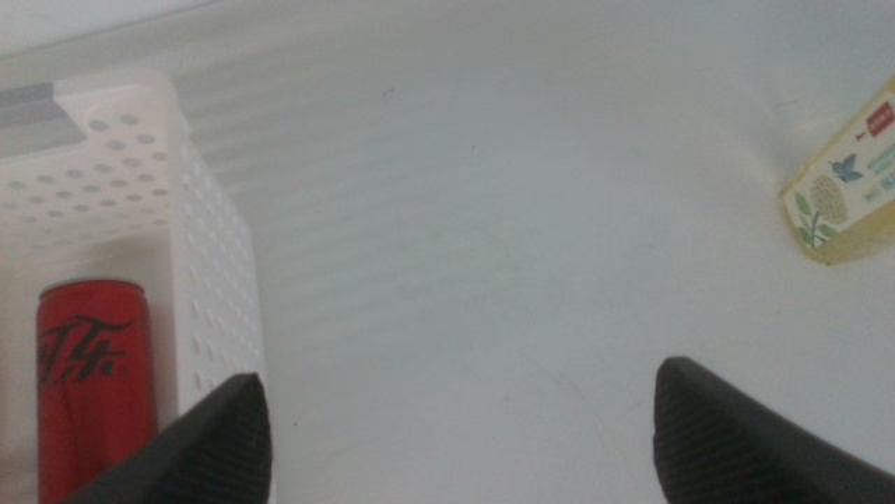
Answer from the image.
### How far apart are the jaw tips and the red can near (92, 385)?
0.269 metres.

